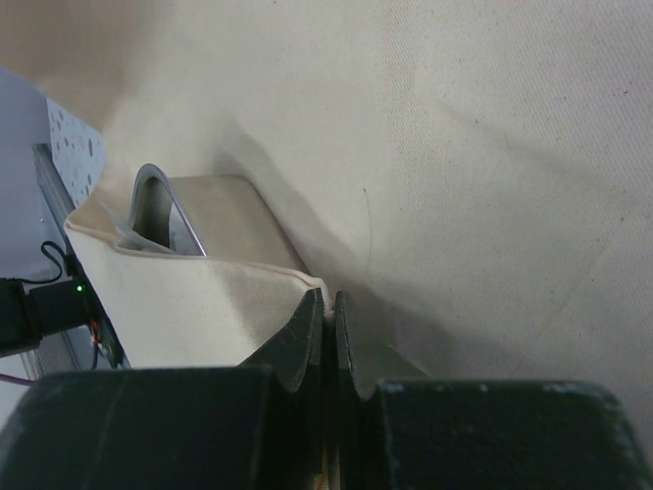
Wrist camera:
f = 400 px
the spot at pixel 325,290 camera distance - 5.6 inches
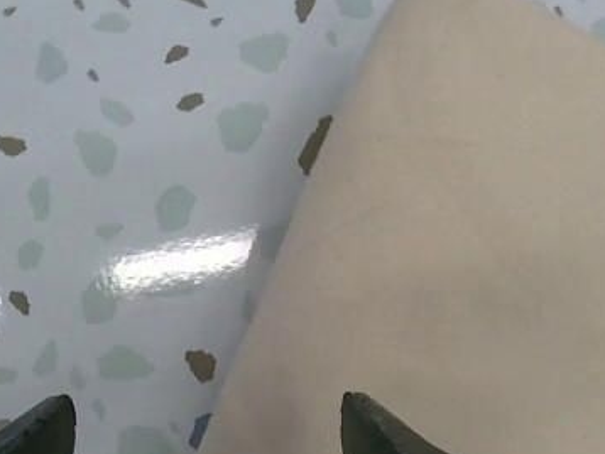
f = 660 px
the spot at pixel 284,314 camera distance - 7.7 inches
